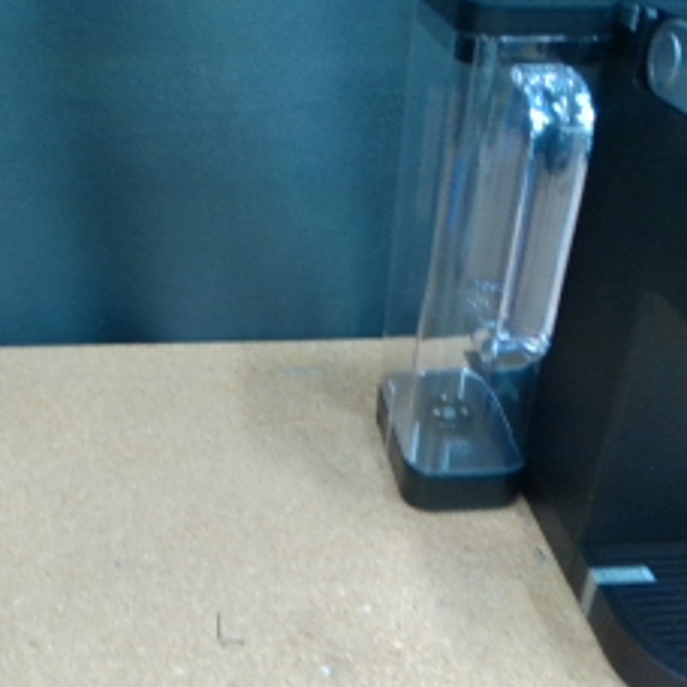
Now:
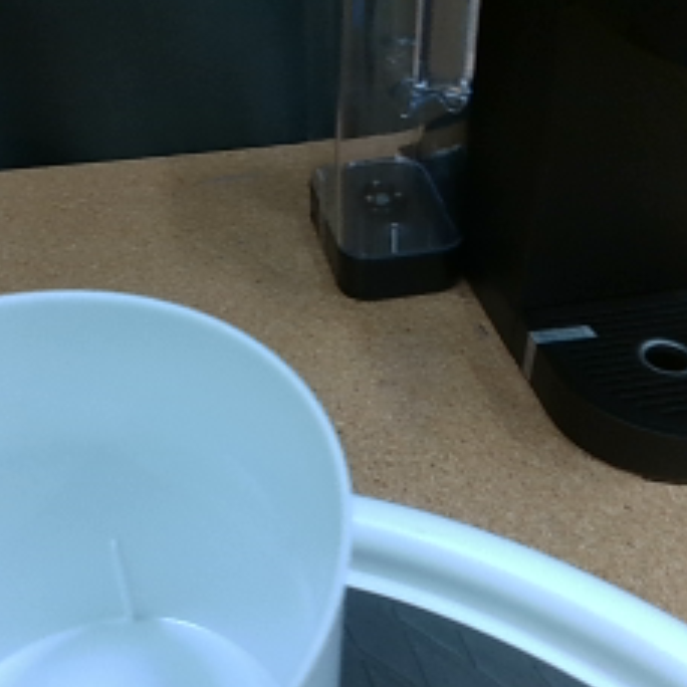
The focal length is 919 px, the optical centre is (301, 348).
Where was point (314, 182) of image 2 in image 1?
[385, 390]
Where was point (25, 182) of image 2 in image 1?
[108, 359]
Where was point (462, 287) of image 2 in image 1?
[521, 506]
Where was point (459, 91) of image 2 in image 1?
[538, 344]
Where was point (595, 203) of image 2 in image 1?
[657, 453]
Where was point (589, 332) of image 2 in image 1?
[648, 576]
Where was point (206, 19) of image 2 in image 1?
[291, 227]
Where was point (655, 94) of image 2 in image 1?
out of view
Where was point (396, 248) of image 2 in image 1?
[460, 465]
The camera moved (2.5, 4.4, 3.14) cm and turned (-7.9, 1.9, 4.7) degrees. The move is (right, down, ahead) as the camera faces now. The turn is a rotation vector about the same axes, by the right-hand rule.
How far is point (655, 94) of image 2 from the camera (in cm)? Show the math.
Match in image 1: out of view, so can't triangulate
Depth ≈ 42.7 cm
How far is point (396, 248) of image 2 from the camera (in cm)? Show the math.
Match in image 1: (460, 465)
Lens distortion: small
Corrected for the turn = (460, 465) rotated by (7.9, -1.9, -4.7) degrees = (432, 326)
Disparity in y = 326 - 248 = 78 px
Pixels from centre = 326 - 348 = -22 px
Depth = (focal length * move down - pixels from centre * move ahead) / disparity = (919 * 4.4 - (-22) * 3.14) / 78 = (4043.6 - (-69.08)) / 78 = 4112.68 / 78 = 52.7 cm
